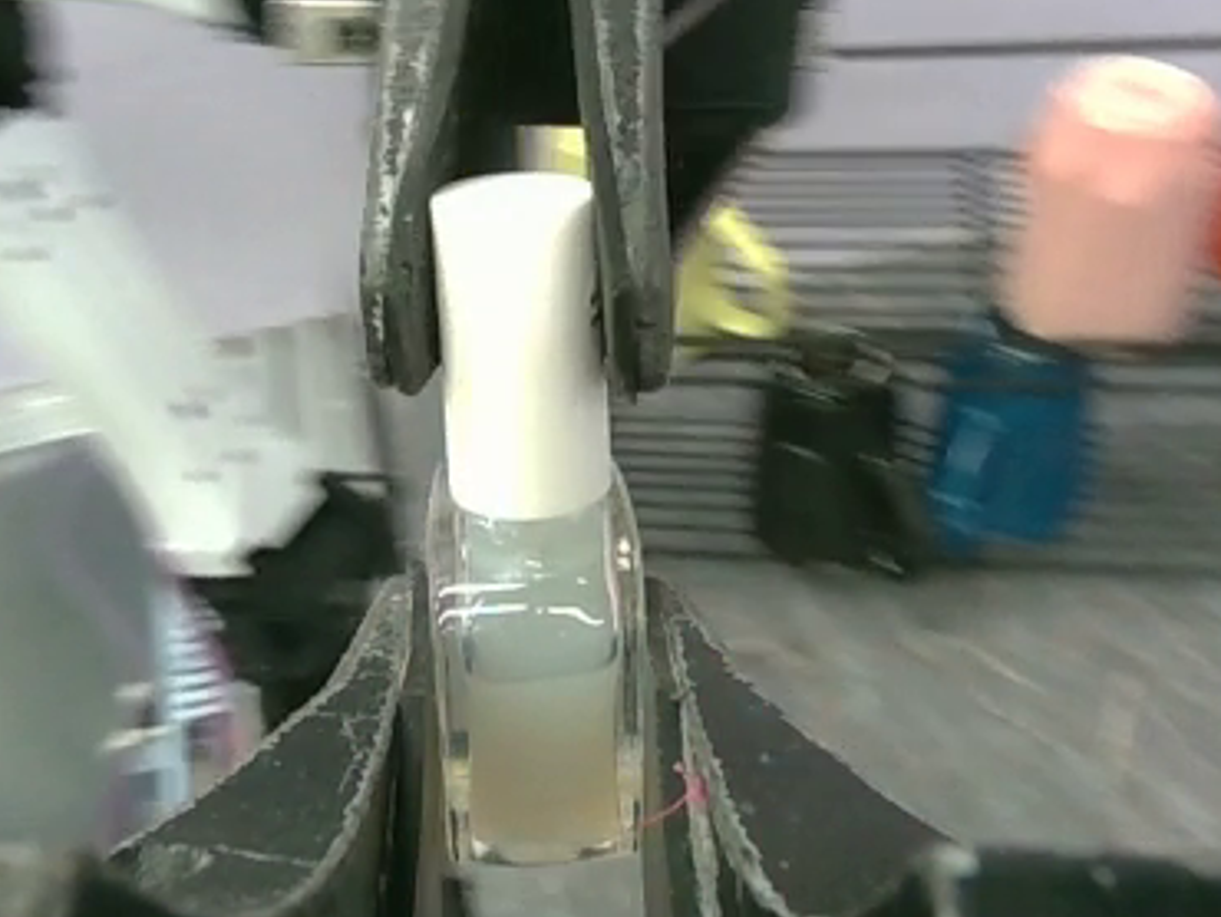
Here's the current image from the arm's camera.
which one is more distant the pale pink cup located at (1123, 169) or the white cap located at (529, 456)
The pale pink cup.
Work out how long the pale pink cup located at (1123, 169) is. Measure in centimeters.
12.0 centimeters.
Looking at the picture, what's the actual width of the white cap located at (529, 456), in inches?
0.6 inches.
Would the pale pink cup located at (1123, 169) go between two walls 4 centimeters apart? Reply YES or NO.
NO.
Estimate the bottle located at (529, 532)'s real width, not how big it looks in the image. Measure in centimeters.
2.0 centimeters.
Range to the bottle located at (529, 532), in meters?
0.123 meters.
